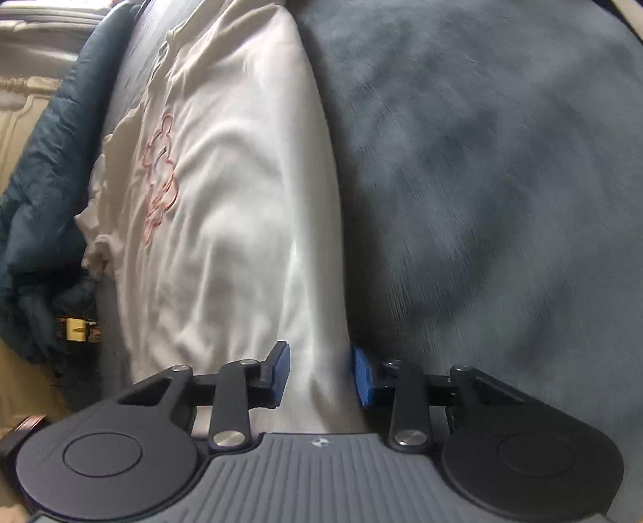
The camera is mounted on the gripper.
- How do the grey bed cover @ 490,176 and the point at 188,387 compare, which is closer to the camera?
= point at 188,387
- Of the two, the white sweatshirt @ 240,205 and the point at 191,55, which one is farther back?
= point at 191,55
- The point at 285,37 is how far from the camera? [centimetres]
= 19.9
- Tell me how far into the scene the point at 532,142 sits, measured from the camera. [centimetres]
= 11.1
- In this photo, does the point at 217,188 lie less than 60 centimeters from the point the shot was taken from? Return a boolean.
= True
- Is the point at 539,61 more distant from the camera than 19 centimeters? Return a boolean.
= False
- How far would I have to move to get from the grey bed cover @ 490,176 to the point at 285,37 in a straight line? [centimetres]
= 18.7
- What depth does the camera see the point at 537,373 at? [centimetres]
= 10.8
